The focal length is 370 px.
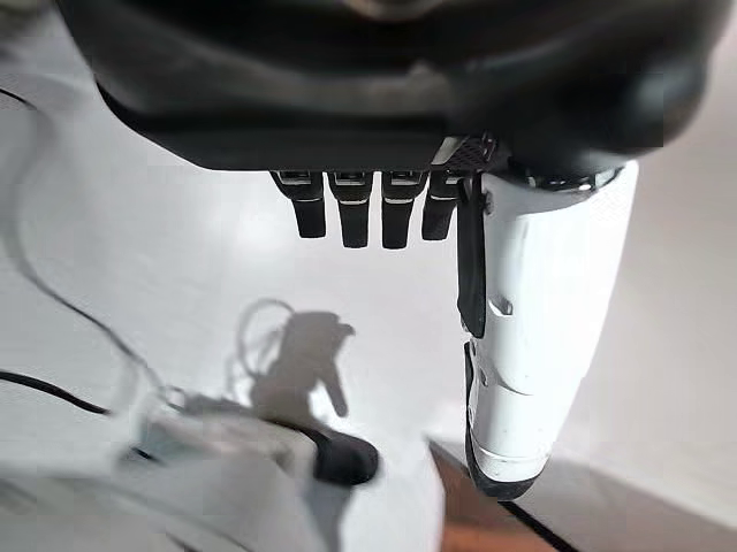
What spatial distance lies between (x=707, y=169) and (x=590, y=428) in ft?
2.515

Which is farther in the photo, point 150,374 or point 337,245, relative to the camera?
point 337,245

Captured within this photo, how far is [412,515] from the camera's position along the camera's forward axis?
0.523 meters

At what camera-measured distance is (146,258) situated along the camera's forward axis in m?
0.574

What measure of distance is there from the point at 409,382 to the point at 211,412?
290 mm

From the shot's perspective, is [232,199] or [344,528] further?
[232,199]

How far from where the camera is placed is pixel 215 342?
1.812 ft

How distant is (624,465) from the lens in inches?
24.29

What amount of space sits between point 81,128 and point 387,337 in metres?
0.624

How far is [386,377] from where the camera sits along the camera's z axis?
587mm

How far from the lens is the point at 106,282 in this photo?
0.549 meters

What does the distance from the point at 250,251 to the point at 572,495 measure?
2.100 feet

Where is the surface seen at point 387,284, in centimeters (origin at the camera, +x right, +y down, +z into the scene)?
(1.3, 2.3, 64.6)

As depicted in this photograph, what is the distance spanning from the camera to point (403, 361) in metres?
0.602

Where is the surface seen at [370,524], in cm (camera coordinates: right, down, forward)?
(-1.3, 34.4, 50.8)

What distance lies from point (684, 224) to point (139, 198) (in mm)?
1115

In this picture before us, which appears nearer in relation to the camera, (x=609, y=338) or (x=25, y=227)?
(x=25, y=227)

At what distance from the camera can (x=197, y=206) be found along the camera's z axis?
2.041 feet

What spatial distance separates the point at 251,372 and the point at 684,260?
910mm

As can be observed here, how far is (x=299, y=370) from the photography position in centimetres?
56.3

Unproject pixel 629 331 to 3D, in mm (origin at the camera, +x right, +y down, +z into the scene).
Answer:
(477, 115, 716)
